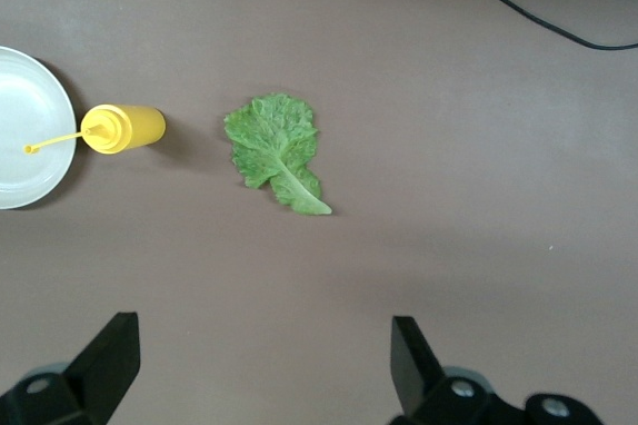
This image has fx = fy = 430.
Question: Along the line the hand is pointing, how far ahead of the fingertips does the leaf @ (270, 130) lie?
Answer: 38.6 cm.

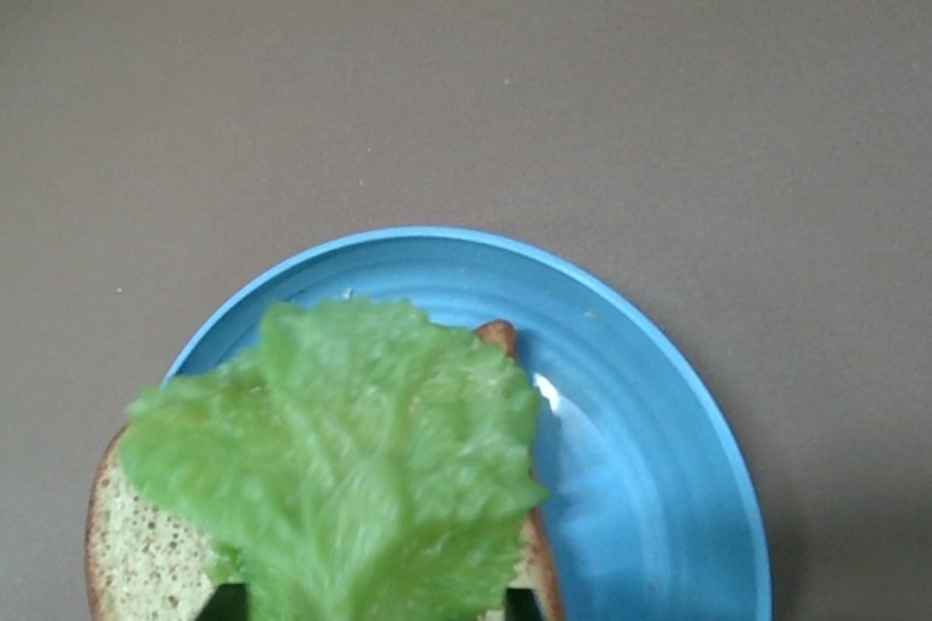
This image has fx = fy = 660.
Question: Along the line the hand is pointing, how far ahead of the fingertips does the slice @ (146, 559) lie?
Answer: 3.4 cm.

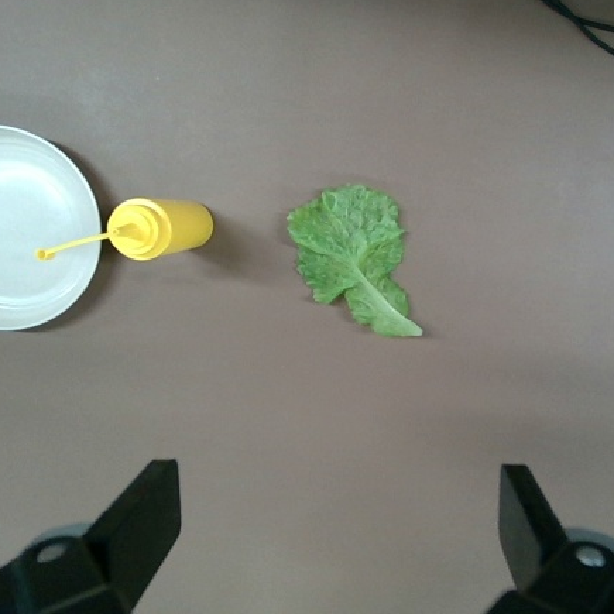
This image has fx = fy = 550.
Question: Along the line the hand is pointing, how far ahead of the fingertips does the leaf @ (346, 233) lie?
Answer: 39.0 cm.

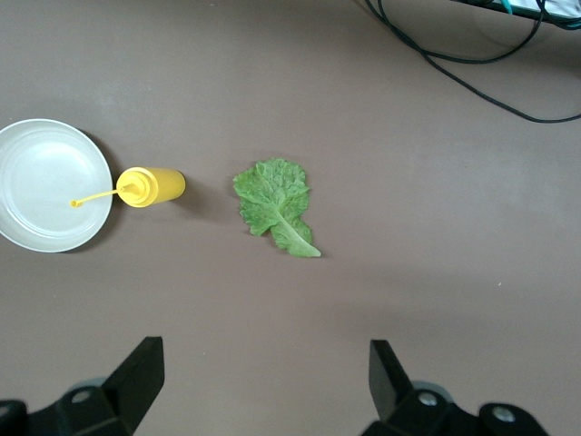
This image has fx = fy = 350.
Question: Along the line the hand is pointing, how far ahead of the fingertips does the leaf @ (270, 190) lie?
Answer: 38.6 cm.

